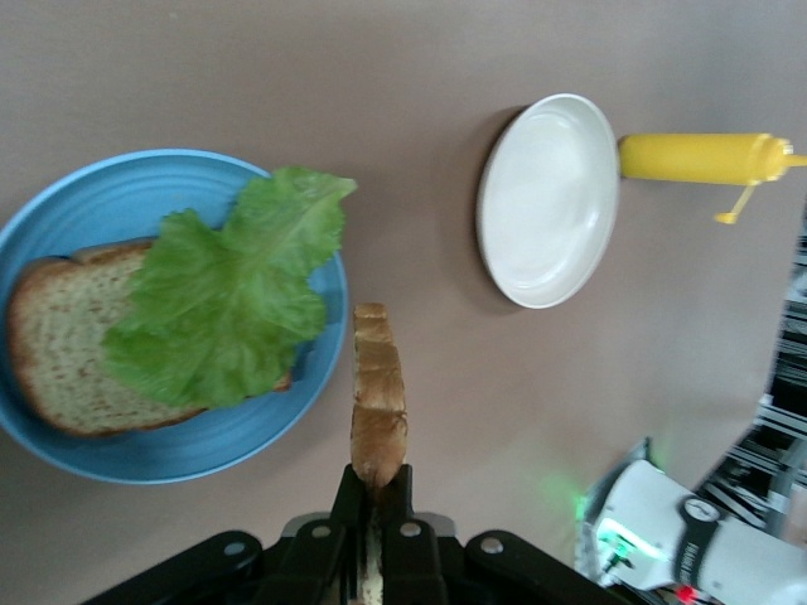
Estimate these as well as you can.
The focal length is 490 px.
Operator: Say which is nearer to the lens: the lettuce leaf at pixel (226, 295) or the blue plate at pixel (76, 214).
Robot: the blue plate
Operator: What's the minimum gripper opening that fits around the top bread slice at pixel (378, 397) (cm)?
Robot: 1.6 centimeters
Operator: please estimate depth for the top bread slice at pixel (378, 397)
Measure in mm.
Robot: 152 millimeters
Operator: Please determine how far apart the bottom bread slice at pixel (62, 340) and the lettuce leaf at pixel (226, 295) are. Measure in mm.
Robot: 84 millimeters
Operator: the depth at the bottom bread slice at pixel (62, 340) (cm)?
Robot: 25.0 centimeters
